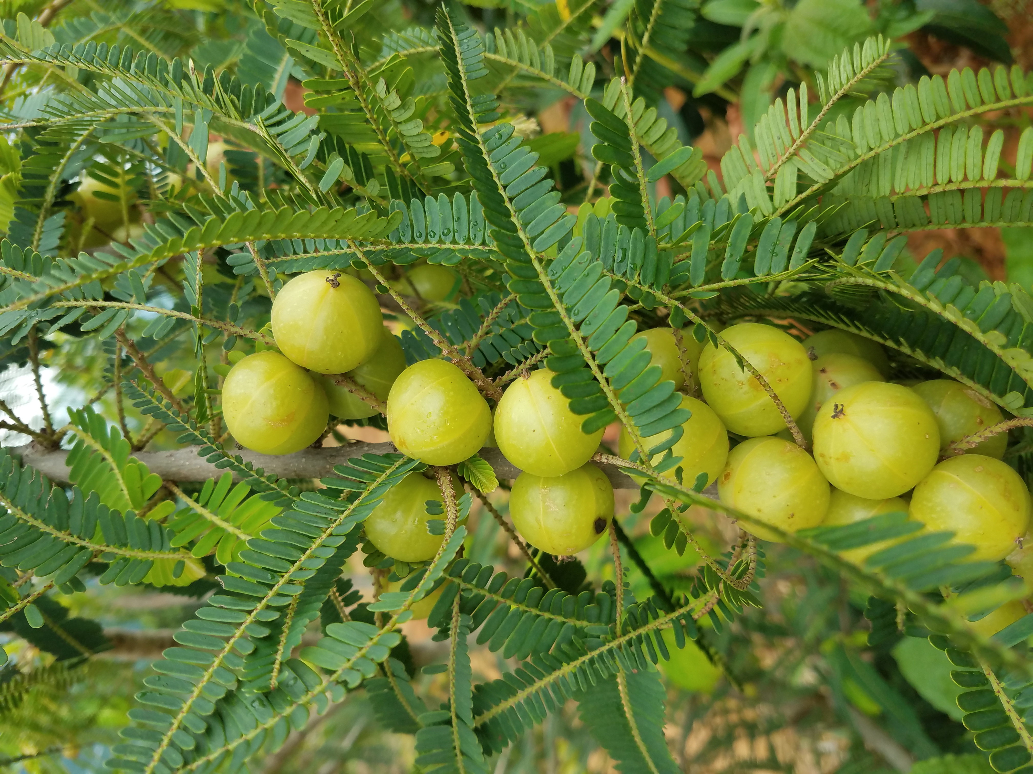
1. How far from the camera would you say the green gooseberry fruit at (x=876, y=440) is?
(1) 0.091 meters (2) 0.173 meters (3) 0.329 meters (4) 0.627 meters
2
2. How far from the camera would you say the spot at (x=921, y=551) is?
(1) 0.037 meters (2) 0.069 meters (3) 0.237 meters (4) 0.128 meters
4
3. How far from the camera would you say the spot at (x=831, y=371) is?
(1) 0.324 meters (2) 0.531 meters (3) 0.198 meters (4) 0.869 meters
3
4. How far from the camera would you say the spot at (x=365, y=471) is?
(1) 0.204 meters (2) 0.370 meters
1
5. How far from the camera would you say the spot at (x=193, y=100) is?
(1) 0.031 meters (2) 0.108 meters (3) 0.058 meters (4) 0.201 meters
4
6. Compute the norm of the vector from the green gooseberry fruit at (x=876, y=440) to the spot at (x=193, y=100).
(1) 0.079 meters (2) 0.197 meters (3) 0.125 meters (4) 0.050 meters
2
